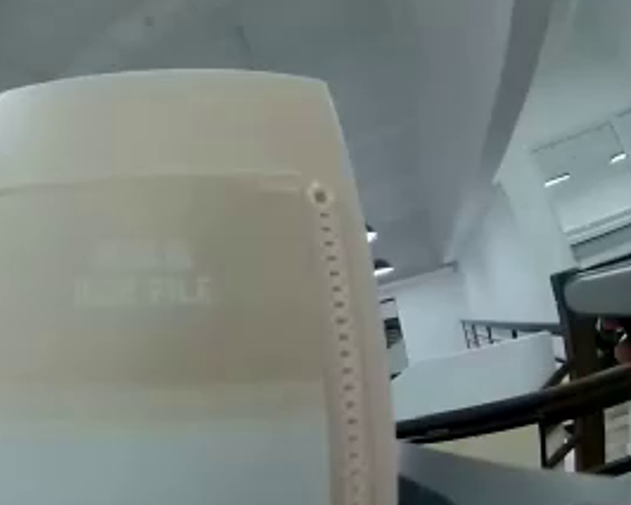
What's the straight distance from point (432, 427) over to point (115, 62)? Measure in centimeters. ~308.7 cm
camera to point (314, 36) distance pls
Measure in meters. ~3.026 m
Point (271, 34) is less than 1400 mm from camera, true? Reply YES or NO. NO
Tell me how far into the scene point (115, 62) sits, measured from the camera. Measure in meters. ~2.371 m
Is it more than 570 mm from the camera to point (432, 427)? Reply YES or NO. YES
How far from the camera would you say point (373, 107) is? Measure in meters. ~4.279 m
